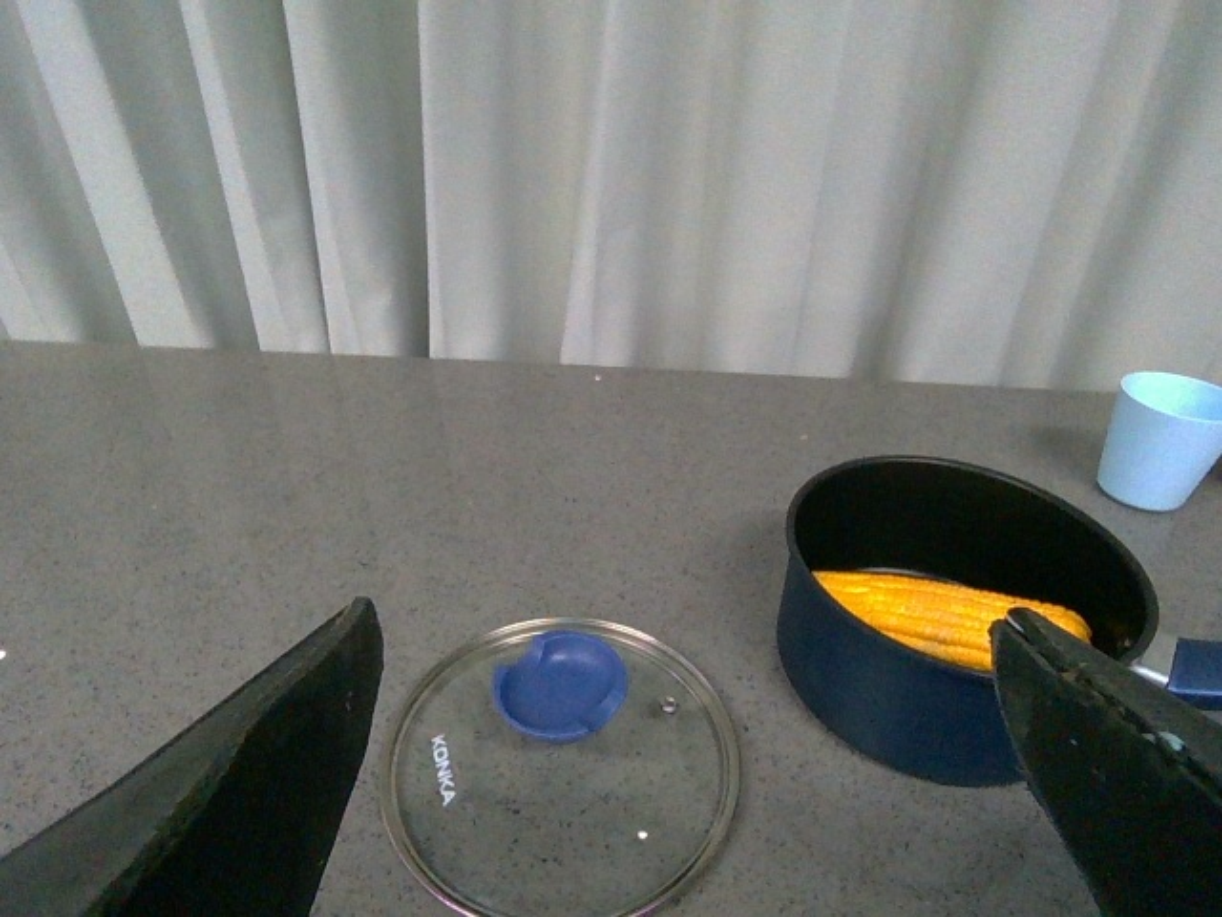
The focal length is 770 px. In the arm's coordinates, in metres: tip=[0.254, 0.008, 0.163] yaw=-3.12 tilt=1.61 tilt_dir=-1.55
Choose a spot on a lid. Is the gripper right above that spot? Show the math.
Lid: pixel (562, 767)
Spot straight below the gripper: below the picture
Error right in the picture: about -0.024 m
Error up in the picture: about 0.171 m
Picture right, in the arm's axes = (cos(yaw), sin(yaw)) = (cos(-3.12), sin(-3.12)) = (-1.000, -0.022)
Picture up, in the arm's axes = (-sin(yaw), cos(yaw)) = (0.022, -1.000)
Move = error right * picture right + error up * picture up = -0.024 * (-1.000, -0.022) + 0.171 * (0.022, -1.000) = (0.028, -0.170) m
Target = tip + move = (0.254, 0.008) + (0.028, -0.170) = (0.282, -0.162) m
Length of the move = sqrt(0.028^2 + (-0.170)^2) = 0.172 m
Lined up (within 0.02 m)? 0.172 >= 0.02, so no
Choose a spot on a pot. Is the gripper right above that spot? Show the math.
Pot: pixel (898, 688)
Spot straight below the gripper: below the picture
Error right in the picture: about 0.121 m
Error up in the picture: about 0.166 m
Picture right, in the arm's axes = (cos(yaw), sin(yaw)) = (cos(-3.12), sin(-3.12)) = (-1.000, -0.022)
Picture up, in the arm's axes = (-sin(yaw), cos(yaw)) = (0.022, -1.000)
Move = error right * picture right + error up * picture up = 0.121 * (-1.000, -0.022) + 0.166 * (0.022, -1.000) = (-0.117, -0.169) m
Target = tip + move = (0.254, 0.008) + (-0.117, -0.169) = (0.137, -0.161) m
Length of the move = sqrt((-0.117)^2 + (-0.169)^2) = 0.206 m
Lined up (within 0.02 m)? 0.206 >= 0.02, so no
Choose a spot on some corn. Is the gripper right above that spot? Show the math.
Corn: pixel (938, 614)
Spot straight below the gripper: below the picture
Error right in the picture: about 0.158 m
Error up in the picture: about 0.219 m
Picture right, in the arm's axes = (cos(yaw), sin(yaw)) = (cos(-3.12), sin(-3.12)) = (-1.000, -0.022)
Picture up, in the arm's axes = (-sin(yaw), cos(yaw)) = (0.022, -1.000)
Move = error right * picture right + error up * picture up = 0.158 * (-1.000, -0.022) + 0.219 * (0.022, -1.000) = (-0.153, -0.222) m
Target = tip + move = (0.254, 0.008) + (-0.153, -0.222) = (0.101, -0.214) m
Length of the move = sqrt((-0.153)^2 + (-0.222)^2) = 0.270 m
Lined up (within 0.02 m)? 0.270 >= 0.02, so no
